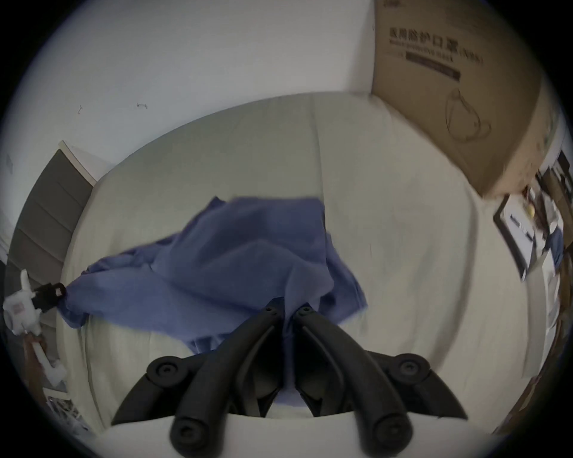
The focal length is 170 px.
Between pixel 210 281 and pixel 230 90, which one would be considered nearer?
pixel 210 281

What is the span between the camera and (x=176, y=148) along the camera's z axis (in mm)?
356

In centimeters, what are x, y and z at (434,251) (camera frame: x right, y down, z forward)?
(17.3, 2.6, 14.7)

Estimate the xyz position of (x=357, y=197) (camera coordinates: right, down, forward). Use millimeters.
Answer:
(90, -40, 199)

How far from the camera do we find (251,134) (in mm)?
311

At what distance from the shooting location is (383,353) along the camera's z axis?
11.1 cm

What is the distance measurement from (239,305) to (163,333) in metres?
0.138

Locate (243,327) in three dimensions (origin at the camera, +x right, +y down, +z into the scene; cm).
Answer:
(-2.1, 5.0, 7.6)

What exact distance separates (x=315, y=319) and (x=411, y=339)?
0.405ft

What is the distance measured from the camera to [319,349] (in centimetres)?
6.1

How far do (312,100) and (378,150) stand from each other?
0.287 m

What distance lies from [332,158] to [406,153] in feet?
0.486

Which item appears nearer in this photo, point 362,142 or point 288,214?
point 288,214

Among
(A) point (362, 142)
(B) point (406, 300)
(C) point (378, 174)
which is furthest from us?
(A) point (362, 142)

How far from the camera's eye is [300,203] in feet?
0.661

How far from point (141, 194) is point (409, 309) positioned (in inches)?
19.67

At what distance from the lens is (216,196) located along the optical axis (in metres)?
0.234

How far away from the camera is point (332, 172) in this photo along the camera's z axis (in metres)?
0.226

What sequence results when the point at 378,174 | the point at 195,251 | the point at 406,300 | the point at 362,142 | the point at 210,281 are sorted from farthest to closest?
the point at 362,142
the point at 378,174
the point at 195,251
the point at 210,281
the point at 406,300

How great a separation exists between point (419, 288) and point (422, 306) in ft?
0.064

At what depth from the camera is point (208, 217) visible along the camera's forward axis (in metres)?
0.211

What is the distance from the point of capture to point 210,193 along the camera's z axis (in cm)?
24.0

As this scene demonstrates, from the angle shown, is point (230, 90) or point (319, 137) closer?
point (319, 137)
